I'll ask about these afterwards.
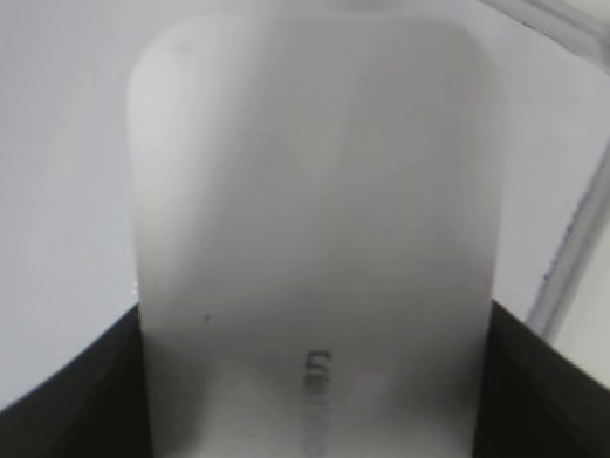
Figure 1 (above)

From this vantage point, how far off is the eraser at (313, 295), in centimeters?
10.2 cm.
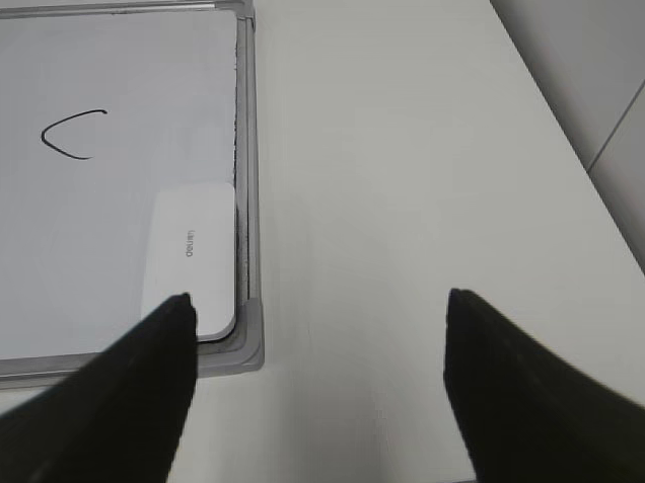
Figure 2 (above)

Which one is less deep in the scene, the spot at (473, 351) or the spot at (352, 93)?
The spot at (473, 351).
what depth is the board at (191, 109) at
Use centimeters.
47.3 cm.
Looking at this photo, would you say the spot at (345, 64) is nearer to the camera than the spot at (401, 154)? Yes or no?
No.
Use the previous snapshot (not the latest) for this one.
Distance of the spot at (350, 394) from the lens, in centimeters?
10.7 cm.
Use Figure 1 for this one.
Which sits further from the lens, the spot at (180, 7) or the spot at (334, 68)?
The spot at (180, 7).
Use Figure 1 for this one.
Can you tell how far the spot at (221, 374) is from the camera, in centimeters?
10.5 cm.
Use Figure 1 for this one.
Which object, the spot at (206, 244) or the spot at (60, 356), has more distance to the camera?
The spot at (60, 356).
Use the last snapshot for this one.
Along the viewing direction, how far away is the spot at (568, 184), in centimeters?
43.2 cm.
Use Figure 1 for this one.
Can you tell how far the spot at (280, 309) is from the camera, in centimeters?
10.2 cm.
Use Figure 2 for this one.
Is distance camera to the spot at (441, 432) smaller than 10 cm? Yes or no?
No.
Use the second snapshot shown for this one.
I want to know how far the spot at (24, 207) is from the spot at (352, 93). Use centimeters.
31.0 cm.
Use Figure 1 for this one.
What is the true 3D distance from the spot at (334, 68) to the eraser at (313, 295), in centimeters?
3.9 cm.
